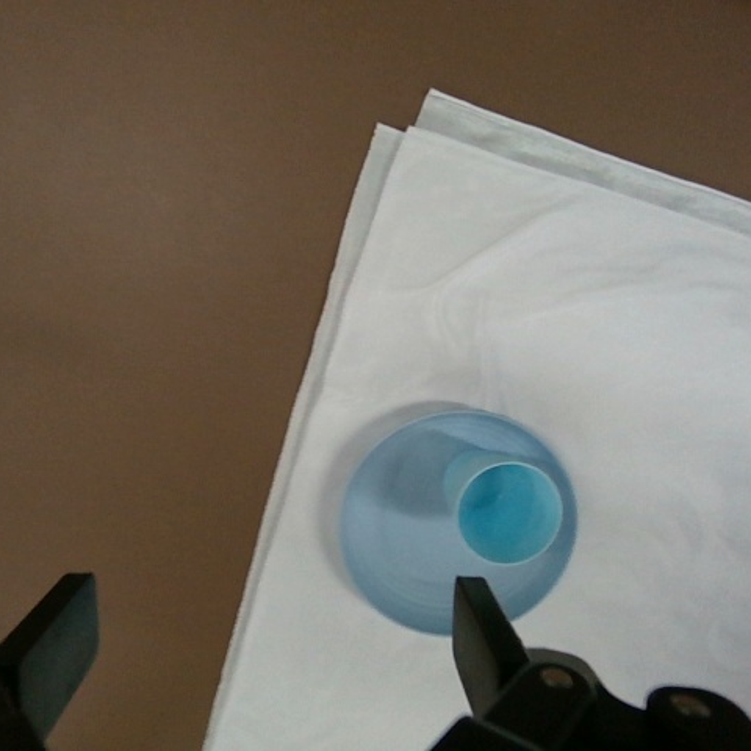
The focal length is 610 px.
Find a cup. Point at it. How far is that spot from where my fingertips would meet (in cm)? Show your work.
Where the fingertips would meet: at (275, 611), depth ≈ 16.4 cm
Cup: at (509, 515), depth ≈ 48.2 cm
Ahead = object depth - fingertip depth = 48.2 - 16.4 = 31.8 cm
Right of the fingertips ≈ 16.7 cm
Down from the fingertips ≈ 4.4 cm
Distance = √(ahead² + right² + down²) = √(31.8² + 16.7² + 4.4²) = 36.2 cm
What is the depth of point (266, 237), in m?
0.488
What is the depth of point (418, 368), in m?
0.501
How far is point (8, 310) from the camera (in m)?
0.498
